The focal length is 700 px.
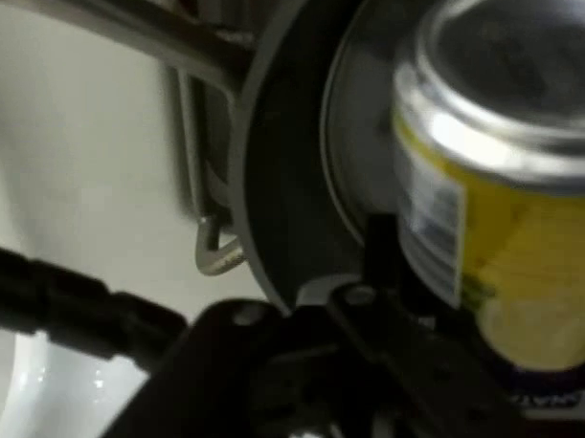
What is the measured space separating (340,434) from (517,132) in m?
0.059

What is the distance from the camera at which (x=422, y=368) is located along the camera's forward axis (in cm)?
9.3

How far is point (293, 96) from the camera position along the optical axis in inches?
6.53

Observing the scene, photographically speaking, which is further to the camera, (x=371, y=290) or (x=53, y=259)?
(x=53, y=259)

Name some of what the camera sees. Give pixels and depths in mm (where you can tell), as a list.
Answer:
- can (559, 218)
- dark frying pan (288, 124): 171 mm

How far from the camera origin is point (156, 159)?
0.870 ft

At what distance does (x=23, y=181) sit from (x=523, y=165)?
0.204 m

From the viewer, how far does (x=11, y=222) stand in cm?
27.3

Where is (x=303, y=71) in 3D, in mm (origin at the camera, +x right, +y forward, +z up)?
(3, 162, 34)

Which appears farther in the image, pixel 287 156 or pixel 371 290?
pixel 287 156

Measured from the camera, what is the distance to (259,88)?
0.506 ft

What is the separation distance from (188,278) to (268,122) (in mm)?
153

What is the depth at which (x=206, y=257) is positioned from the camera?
26.6cm

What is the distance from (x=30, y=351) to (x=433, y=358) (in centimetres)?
26.1

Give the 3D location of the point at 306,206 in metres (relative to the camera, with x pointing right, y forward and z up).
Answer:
(0.004, 0.190, 0.004)

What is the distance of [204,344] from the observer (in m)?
0.107

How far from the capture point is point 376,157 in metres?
0.186

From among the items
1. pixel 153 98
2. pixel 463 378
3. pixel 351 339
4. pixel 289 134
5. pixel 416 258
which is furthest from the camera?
pixel 153 98
